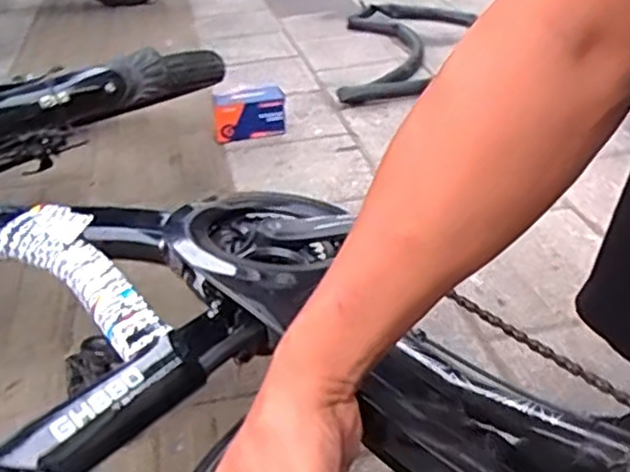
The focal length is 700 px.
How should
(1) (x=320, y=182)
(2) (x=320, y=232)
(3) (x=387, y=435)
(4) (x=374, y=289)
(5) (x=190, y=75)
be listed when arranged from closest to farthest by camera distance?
(4) (x=374, y=289)
(3) (x=387, y=435)
(2) (x=320, y=232)
(5) (x=190, y=75)
(1) (x=320, y=182)

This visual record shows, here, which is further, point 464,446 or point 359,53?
point 359,53

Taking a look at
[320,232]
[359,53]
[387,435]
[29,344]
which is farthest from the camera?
[359,53]

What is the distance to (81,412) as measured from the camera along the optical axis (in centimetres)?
49.9

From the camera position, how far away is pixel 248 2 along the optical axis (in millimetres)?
2266

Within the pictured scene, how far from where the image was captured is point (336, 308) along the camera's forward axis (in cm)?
40.0

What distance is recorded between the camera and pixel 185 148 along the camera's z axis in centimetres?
133.4

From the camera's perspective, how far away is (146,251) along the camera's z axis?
74.2cm

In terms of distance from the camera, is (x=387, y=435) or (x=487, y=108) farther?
(x=387, y=435)

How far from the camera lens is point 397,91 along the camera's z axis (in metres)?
1.47

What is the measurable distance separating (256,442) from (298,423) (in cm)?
2.9

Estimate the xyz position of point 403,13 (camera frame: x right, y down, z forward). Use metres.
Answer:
(0.247, -0.624, 1.963)

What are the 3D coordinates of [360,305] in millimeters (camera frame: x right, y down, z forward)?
(26, 40, 398)

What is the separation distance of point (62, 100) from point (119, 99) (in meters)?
0.07

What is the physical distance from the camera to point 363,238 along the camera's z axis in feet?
1.30

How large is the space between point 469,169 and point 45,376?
2.122 ft

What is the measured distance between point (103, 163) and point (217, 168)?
244 mm

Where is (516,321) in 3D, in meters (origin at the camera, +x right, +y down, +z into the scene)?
(0.250, 0.106, 0.874)

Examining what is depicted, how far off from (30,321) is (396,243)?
695mm

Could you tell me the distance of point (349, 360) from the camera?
0.41 meters

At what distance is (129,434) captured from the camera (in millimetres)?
511

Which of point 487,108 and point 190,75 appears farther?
point 190,75

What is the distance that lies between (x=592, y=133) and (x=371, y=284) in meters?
0.14
